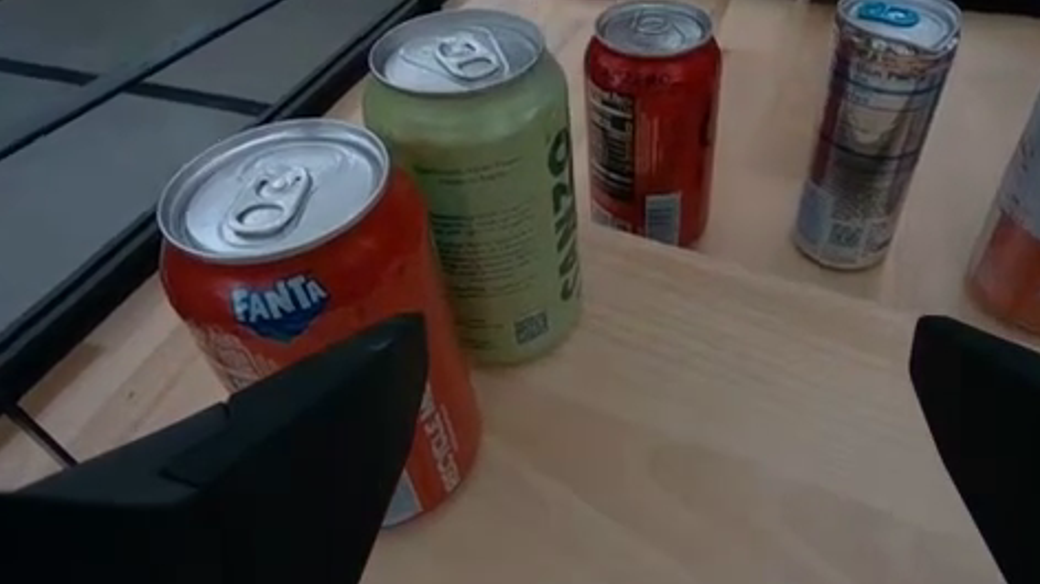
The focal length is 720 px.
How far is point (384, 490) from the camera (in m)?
0.091
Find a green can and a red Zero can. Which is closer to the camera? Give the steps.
Green can: pixel (468, 89), depth ~ 20.7 cm
Red Zero can: pixel (291, 217), depth ~ 16.7 cm
Compare the depths: 16.7 < 20.7
Answer: red Zero can
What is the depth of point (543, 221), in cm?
24.2
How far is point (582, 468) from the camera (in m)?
0.252
